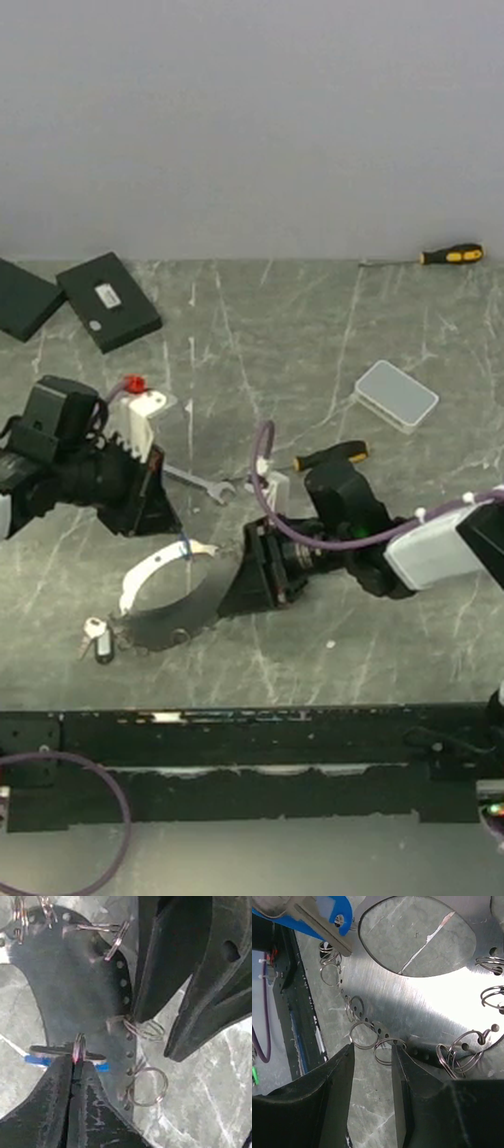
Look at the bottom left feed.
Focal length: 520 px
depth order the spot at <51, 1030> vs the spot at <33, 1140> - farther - The spot at <51, 1030>.
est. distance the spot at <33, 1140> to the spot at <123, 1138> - 1.5 cm.
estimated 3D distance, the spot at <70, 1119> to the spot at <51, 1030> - 16.3 cm.
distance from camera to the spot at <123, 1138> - 9.0 cm.
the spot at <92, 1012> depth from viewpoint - 27.0 cm.
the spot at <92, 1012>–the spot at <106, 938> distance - 3.9 cm.
